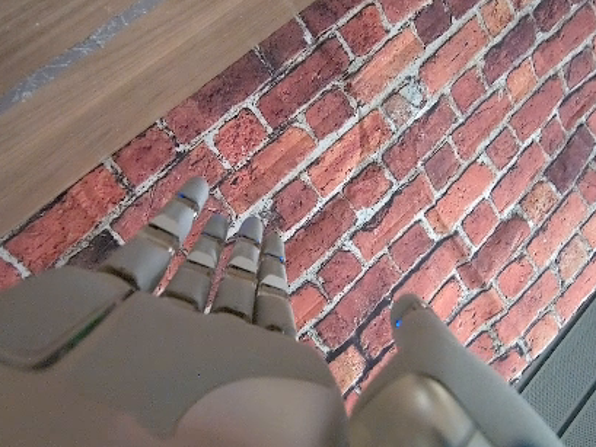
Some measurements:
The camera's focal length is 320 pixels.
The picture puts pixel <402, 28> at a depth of 0.630 m.
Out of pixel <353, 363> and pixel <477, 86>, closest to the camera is pixel <353, 363>.
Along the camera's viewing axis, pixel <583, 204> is 0.779 m out.
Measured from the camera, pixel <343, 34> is 0.588 m away.
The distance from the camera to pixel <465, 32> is 0.686 m.
